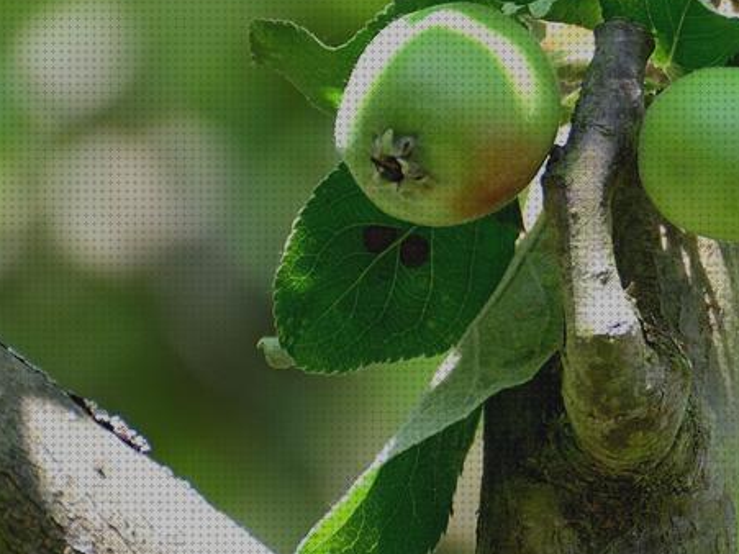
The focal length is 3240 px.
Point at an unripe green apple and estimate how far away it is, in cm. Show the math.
Pixel: (448, 113)
Edge pixels: (366, 194), (530, 35)
Apparent size = √((530 - 366)² + (194 - 35)²) = 228 px
Real size ≈ 3.8 cm
Distance = focal length · real size / apparent size = 3240 · 3.8 / 228 = 54.0 cm
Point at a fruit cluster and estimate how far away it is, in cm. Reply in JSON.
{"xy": [508, 117], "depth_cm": 53.8}
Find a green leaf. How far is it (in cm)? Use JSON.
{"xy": [446, 426], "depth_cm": 57.3}
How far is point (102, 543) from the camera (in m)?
0.524
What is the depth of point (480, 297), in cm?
59.5
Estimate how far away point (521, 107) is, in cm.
54.0
